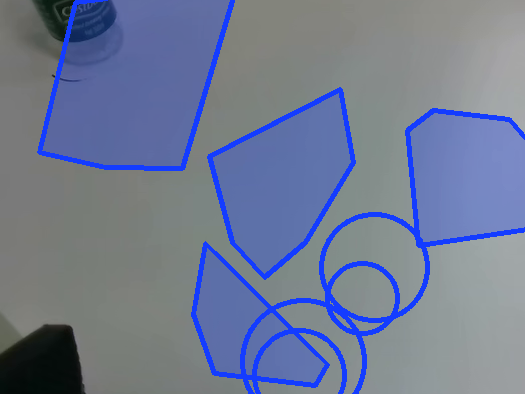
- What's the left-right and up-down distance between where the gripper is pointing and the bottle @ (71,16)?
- 17.6 cm left; 3.8 cm up
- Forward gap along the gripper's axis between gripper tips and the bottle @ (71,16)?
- Around 38.3 cm
